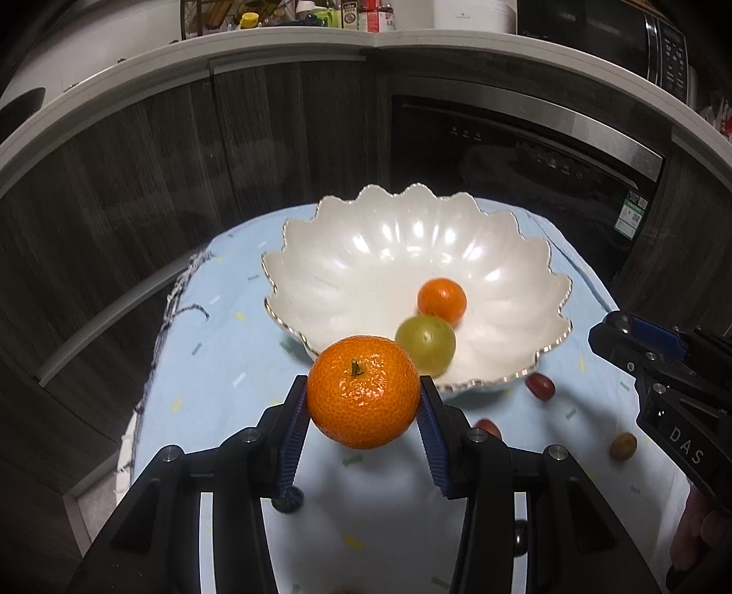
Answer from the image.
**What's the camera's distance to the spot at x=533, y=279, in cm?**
25.1 centimeters or so.

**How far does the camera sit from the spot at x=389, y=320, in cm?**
About 26.6 centimeters from the camera.

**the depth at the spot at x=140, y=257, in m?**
Depth: 0.380 meters.

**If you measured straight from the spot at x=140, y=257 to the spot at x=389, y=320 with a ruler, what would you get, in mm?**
Approximately 449 millimeters.

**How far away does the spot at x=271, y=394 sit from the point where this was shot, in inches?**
Approximately 8.6 inches.

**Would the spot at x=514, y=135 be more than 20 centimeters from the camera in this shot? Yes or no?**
yes

